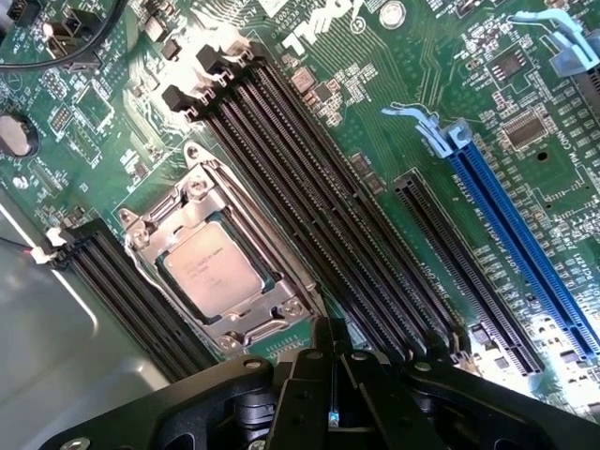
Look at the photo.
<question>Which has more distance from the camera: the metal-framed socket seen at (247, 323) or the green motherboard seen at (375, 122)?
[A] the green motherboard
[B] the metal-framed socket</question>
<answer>B</answer>
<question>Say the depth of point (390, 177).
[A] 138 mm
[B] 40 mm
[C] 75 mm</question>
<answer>A</answer>
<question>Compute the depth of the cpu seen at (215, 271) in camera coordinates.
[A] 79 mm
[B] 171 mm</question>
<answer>B</answer>
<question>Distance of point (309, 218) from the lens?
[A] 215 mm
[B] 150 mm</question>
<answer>B</answer>
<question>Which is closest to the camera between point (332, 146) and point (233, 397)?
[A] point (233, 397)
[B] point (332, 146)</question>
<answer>A</answer>
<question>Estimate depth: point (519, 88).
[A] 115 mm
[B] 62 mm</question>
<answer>A</answer>
